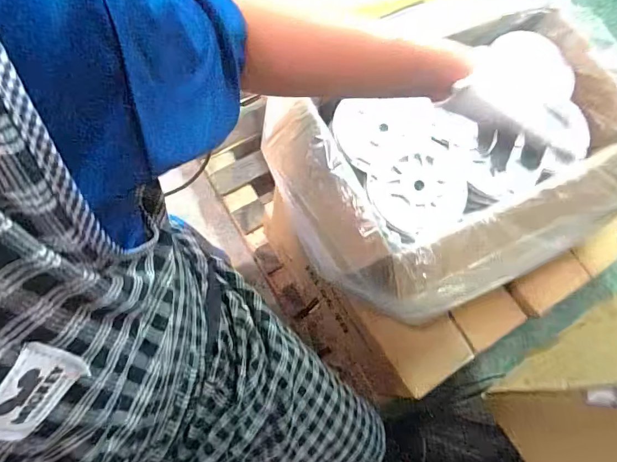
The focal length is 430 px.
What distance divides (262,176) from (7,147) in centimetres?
113.2

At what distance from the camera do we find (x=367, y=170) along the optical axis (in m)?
0.587

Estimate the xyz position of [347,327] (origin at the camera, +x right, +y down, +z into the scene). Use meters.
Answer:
(0.076, 0.186, 0.838)

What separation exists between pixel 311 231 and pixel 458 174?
220 millimetres

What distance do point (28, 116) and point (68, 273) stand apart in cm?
6.2

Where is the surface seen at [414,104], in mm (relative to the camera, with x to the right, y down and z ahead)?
(149, -179, 602)

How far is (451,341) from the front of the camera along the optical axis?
0.696 meters

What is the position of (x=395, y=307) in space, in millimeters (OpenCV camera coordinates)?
(120, 105, 599)

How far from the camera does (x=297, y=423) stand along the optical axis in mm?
533

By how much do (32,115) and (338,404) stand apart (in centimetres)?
53.4

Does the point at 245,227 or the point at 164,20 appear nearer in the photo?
the point at 164,20

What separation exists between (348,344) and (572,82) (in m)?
0.673

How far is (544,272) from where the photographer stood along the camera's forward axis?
0.747 m

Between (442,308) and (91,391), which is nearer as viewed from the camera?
(91,391)

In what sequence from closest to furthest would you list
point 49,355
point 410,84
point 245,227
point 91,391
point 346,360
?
point 49,355 → point 91,391 → point 410,84 → point 346,360 → point 245,227

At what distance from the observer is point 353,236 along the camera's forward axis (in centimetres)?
54.0

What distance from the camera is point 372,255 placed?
539 millimetres

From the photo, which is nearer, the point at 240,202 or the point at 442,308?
the point at 442,308

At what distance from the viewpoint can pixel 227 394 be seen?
0.472m

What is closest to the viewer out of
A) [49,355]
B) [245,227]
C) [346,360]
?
[49,355]

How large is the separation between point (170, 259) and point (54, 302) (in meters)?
0.159

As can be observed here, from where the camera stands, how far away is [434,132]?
0.602 m

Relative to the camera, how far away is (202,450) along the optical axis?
0.461 m
